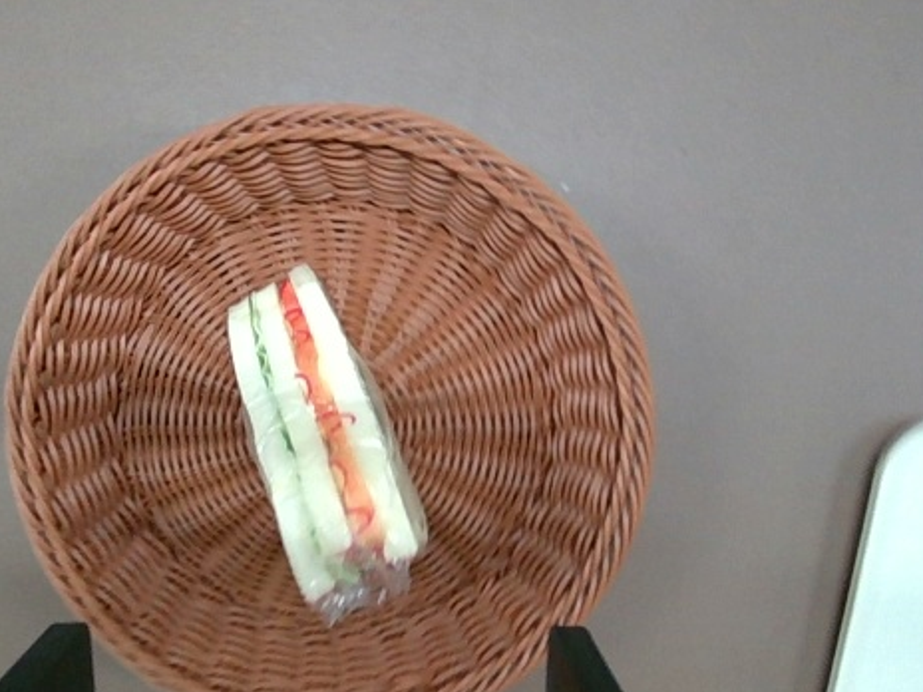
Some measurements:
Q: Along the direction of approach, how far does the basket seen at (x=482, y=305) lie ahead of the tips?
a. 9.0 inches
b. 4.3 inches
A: a
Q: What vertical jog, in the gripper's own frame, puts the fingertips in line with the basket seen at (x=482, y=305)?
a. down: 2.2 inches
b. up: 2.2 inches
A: b
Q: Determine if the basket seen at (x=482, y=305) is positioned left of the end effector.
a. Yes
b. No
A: b
